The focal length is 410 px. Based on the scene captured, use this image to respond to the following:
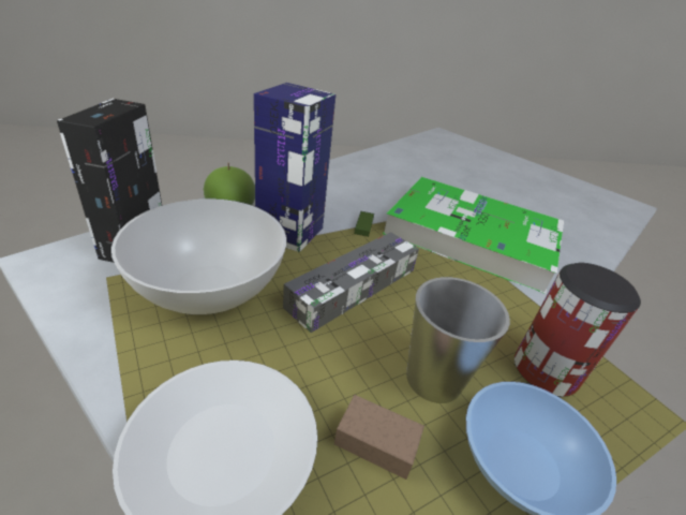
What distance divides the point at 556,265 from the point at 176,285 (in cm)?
47.3

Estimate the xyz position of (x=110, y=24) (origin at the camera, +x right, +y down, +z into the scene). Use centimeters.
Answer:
(-131.1, -131.8, 229.8)

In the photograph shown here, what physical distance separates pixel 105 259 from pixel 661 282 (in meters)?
2.31

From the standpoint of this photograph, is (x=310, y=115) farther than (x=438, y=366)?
Yes

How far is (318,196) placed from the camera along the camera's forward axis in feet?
1.80

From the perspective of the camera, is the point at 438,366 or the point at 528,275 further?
the point at 528,275

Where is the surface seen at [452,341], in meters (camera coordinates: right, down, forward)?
(0.086, 0.066, 0.319)

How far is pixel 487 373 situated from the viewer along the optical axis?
416mm

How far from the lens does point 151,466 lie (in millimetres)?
298

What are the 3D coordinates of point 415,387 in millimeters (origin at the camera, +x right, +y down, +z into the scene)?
(68, 123, 384)

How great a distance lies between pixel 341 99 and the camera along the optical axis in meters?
2.71

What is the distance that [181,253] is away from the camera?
493mm

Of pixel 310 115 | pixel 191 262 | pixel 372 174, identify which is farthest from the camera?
pixel 372 174

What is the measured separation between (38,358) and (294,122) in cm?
123.2

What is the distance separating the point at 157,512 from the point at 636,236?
0.78m

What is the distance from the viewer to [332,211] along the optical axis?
0.65m

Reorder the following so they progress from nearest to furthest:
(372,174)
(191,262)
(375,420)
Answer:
(375,420), (191,262), (372,174)

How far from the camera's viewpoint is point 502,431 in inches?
14.15

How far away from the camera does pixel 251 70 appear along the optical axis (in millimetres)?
2531

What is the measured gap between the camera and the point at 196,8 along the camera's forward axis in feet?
7.56

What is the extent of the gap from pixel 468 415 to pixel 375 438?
0.259 ft

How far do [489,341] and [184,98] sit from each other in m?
2.74
